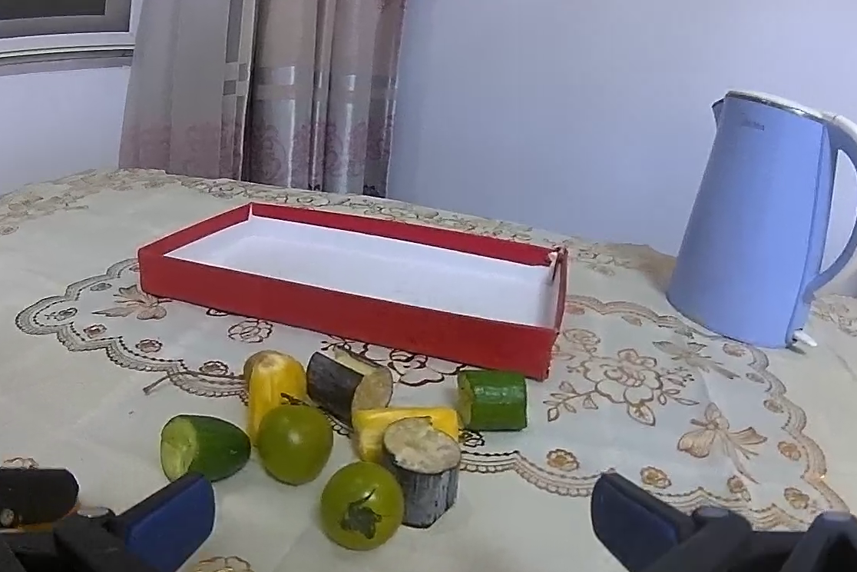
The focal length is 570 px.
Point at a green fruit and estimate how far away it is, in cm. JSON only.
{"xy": [362, 497], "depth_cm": 21.0}
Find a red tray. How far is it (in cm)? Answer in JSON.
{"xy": [426, 290], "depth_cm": 48.1}
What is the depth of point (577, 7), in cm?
109.4
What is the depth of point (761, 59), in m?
0.873
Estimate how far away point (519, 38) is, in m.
1.201
